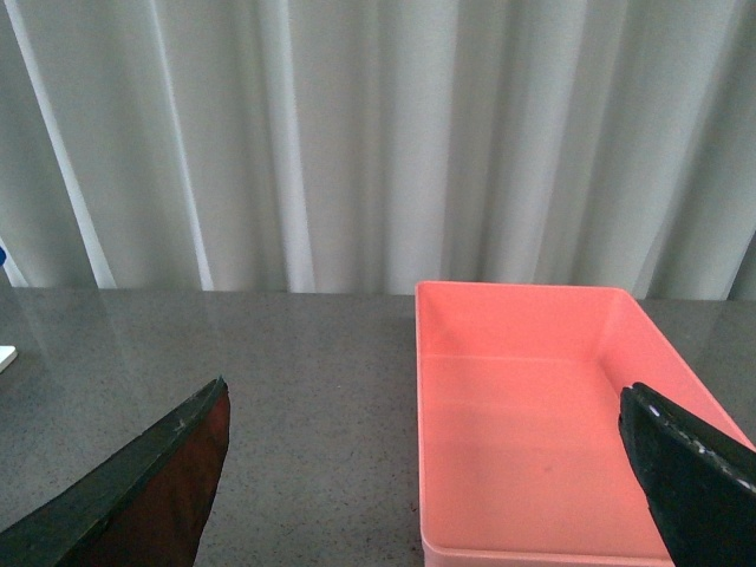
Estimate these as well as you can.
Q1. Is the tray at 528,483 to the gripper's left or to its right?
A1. right

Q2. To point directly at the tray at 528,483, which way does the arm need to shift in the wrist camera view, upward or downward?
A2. down

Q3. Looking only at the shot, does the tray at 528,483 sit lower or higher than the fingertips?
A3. lower

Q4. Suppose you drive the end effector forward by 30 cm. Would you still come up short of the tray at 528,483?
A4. nope

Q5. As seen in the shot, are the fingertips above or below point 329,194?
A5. below

